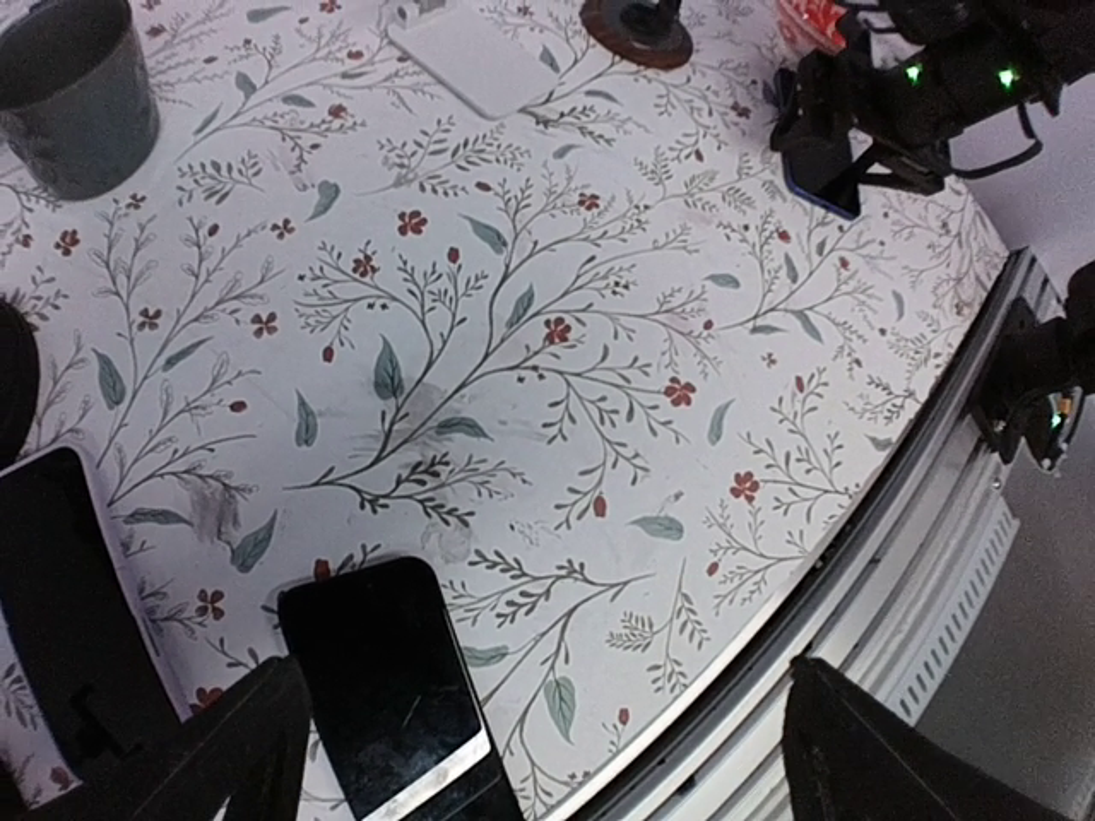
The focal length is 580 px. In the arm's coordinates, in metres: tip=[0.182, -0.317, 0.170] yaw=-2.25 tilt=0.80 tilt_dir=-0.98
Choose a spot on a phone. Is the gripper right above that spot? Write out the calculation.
Phone: at (397, 714)
Spot straight below the gripper: (442, 629)
Gap right in the image ≈ -0.020 m
Gap up in the image ≈ -0.039 m
Image right, in the arm's axes = (cos(yaw), sin(yaw)) = (cos(-2.25), sin(-2.25)) = (-0.628, -0.778)
Image up, in the arm's axes = (-sin(yaw), cos(yaw)) = (0.778, -0.628)
Move = gap right · image right + gap up · image up = -0.020 · (-0.628, -0.778) + (-0.039) · (0.778, -0.628) = (-0.018, 0.040) m
New position = tip + move = (0.182, -0.317) + (-0.018, 0.040) = (0.164, -0.277) m
Distance to move = √((-0.018)² + 0.040²) = 0.044 m
Lined up (within 0.02 m)? 0.044 ≥ 0.02, so no
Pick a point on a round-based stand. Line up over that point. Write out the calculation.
Round-based stand: at (633, 29)
Spot straight below the gripper: (442, 629)
Gap right in the image ≈ 0.113 m
Gap up in the image ≈ 0.404 m
Image right, in the arm's axes = (cos(yaw), sin(yaw)) = (cos(-2.25), sin(-2.25)) = (-0.628, -0.778)
Image up, in the arm's axes = (-sin(yaw), cos(yaw)) = (0.778, -0.628)
Move = gap right · image right + gap up · image up = 0.113 · (-0.628, -0.778) + 0.404 · (0.778, -0.628) = (0.243, -0.342) m
New position = tip + move = (0.182, -0.317) + (0.243, -0.342) = (0.425, -0.659) m
Distance to move = √(0.243² + (-0.342)²) = 0.420 m
Lined up before the move (within 0.02 m)? 0.420 ≥ 0.02, so no
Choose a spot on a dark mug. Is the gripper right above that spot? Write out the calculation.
Dark mug: at (77, 106)
Spot straight below the gripper: (442, 629)
Gap right in the image ≈ -0.197 m
Gap up in the image ≈ 0.207 m
Image right, in the arm's axes = (cos(yaw), sin(yaw)) = (cos(-2.25), sin(-2.25)) = (-0.628, -0.778)
Image up, in the arm's axes = (-sin(yaw), cos(yaw)) = (0.778, -0.628)
Move = gap right · image right + gap up · image up = -0.197 · (-0.628, -0.778) + 0.207 · (0.778, -0.628) = (0.285, 0.023) m
New position = tip + move = (0.182, -0.317) + (0.285, 0.023) = (0.467, -0.294) m
Distance to move = √(0.285² + 0.023²) = 0.286 m
Lined up (within 0.02 m)? 0.286 ≥ 0.02, so no
